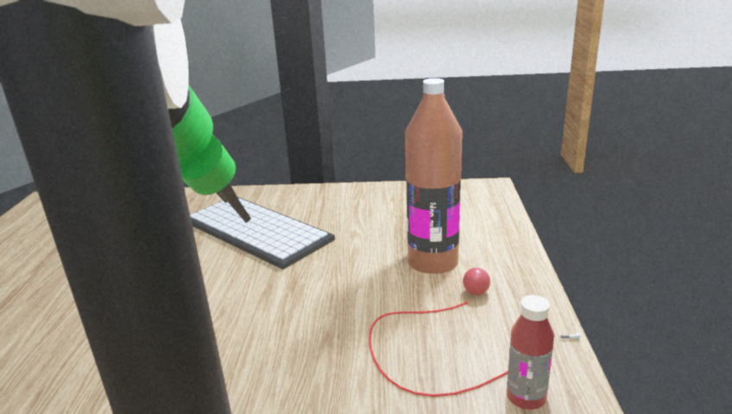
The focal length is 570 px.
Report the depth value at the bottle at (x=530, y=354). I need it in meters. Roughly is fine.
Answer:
Roughly 0.64 m.
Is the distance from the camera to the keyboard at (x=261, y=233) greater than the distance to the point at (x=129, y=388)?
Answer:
Yep.
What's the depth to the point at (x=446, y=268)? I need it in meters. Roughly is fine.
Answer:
Roughly 0.95 m.
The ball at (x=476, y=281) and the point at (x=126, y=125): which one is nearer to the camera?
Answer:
The point at (x=126, y=125).
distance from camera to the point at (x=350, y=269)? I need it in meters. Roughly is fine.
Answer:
Roughly 0.98 m.
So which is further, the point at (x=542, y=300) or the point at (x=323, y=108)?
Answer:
The point at (x=323, y=108).
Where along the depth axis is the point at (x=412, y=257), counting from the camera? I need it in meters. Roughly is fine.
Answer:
Roughly 0.96 m.
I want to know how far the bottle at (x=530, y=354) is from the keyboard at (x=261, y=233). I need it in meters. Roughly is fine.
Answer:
Roughly 0.59 m.
